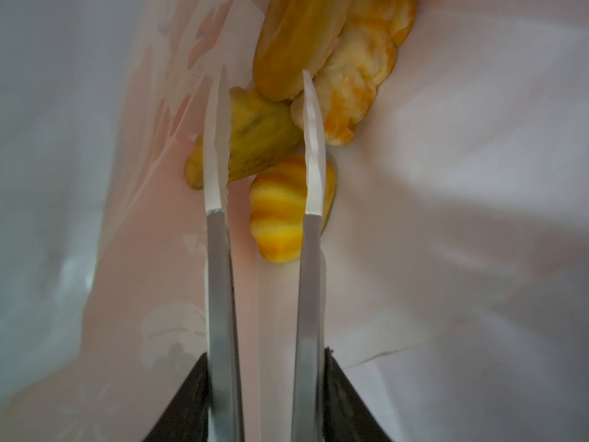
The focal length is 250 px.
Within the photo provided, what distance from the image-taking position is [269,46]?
0.17 metres

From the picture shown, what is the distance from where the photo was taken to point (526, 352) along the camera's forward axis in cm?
11.8

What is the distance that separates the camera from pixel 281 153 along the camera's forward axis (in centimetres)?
21.1

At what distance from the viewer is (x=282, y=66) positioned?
0.17m

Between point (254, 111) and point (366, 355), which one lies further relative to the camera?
point (254, 111)

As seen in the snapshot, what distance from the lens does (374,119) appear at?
204 millimetres

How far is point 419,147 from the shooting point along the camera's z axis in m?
0.17

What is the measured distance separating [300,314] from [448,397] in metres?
0.10

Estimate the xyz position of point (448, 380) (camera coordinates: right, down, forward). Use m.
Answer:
(0.075, 0.074, 0.131)

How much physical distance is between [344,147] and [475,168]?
96 millimetres

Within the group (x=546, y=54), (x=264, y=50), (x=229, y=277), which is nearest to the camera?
(x=229, y=277)

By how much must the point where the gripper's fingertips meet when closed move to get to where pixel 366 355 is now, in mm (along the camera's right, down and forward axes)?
(57, 29, 70)

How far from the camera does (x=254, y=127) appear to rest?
0.19m

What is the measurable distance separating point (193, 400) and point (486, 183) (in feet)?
0.52

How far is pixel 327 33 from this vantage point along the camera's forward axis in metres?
0.16

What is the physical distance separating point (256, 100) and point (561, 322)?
204mm

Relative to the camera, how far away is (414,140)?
0.17m

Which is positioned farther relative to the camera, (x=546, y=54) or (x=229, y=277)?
(x=546, y=54)

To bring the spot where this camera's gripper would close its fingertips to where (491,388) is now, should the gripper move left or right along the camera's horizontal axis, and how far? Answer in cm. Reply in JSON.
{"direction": "right", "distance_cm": 10.0}

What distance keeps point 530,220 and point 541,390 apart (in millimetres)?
66

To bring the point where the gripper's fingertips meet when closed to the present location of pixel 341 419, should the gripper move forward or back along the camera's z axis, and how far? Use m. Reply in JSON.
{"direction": "back", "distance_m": 0.025}

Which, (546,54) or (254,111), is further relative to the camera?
(254,111)

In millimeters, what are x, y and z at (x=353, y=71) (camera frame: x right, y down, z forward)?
(41, -100, 185)

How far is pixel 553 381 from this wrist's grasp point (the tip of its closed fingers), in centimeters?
11.6

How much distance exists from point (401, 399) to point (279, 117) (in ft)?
0.63

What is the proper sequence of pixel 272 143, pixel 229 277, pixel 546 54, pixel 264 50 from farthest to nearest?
pixel 272 143 → pixel 264 50 → pixel 546 54 → pixel 229 277

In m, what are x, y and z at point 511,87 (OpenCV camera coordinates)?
(0.111, -0.064, 0.142)
